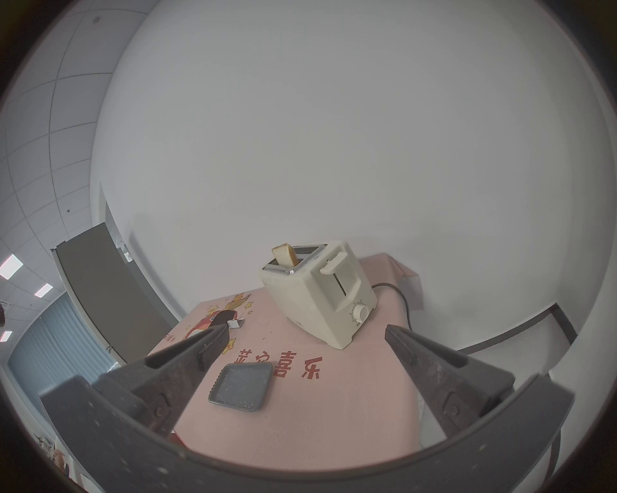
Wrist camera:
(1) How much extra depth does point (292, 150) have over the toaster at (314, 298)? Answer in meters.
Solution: Approximately 0.192 m
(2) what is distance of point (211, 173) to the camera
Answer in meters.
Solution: Approximately 0.539 m
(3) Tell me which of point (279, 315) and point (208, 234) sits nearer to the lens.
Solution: Point (279, 315)
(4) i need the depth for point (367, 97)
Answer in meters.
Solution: Approximately 0.303 m
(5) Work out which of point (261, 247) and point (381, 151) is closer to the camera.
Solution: Point (381, 151)
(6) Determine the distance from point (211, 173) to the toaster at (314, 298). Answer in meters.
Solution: Approximately 0.594 m
